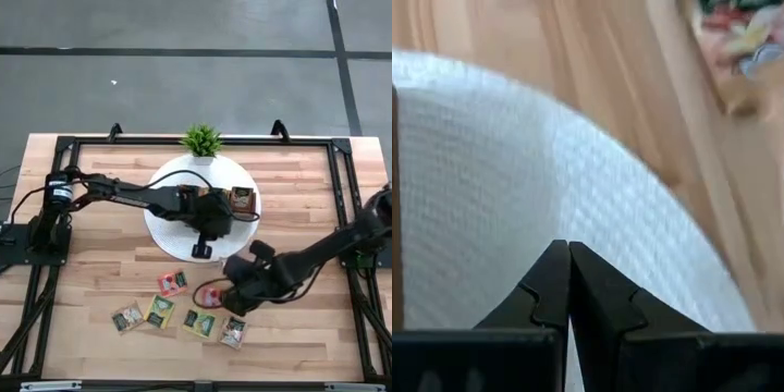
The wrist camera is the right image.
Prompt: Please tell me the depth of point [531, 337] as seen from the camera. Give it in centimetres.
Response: 3.4 cm.

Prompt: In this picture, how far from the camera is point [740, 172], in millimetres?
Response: 163 mm.

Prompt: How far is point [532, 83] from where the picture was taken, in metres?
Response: 0.165 m.

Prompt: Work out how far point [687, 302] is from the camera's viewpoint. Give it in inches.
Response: 5.8 in.

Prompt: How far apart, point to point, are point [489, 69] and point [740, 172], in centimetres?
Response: 12.4 cm.

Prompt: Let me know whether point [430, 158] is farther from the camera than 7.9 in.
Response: Nope.

